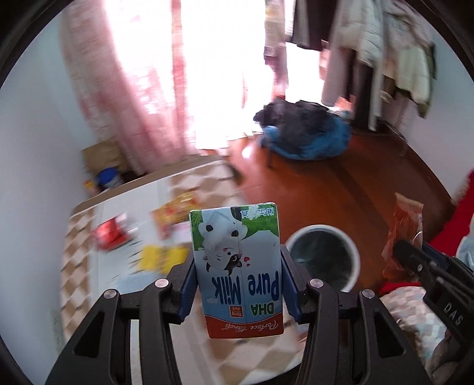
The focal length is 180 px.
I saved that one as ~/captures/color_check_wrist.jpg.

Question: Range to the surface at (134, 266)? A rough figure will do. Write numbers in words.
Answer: thirty-four centimetres

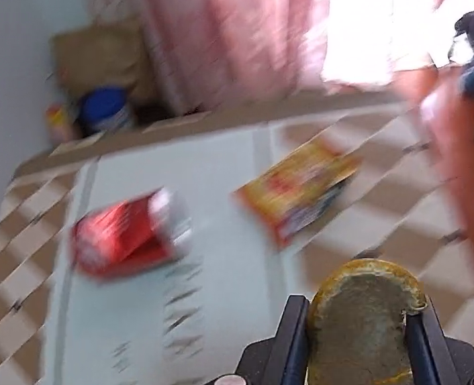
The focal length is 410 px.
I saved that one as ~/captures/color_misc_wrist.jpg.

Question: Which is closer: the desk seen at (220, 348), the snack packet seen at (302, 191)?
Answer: the desk

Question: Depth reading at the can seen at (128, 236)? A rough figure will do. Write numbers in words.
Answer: thirty-seven centimetres

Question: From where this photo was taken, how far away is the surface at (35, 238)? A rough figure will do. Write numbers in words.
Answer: forty-seven centimetres

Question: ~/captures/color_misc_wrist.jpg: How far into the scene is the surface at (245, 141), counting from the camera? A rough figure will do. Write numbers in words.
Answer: forty-eight centimetres

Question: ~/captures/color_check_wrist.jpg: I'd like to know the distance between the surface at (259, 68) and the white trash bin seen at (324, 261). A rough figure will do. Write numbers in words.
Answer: one hundred eight centimetres

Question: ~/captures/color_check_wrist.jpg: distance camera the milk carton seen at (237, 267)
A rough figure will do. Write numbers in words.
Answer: nine centimetres

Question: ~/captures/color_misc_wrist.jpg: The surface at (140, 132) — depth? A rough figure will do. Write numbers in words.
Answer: fifty-four centimetres

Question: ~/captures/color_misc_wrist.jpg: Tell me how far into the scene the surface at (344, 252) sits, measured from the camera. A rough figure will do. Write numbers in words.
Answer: thirty-six centimetres

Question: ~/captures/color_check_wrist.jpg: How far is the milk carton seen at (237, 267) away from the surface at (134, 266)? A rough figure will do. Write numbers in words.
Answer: thirty-five centimetres

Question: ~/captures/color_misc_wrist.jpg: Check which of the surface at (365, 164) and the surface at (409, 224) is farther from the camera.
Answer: the surface at (365, 164)

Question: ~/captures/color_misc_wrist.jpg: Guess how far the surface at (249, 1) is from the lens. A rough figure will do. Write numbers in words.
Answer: ninety-two centimetres

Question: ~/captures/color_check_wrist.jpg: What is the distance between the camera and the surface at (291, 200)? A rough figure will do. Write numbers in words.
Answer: ninety-five centimetres

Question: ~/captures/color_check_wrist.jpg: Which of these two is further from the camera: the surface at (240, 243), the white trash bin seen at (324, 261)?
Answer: the white trash bin seen at (324, 261)

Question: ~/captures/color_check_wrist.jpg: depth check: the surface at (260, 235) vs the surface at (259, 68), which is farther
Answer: the surface at (259, 68)

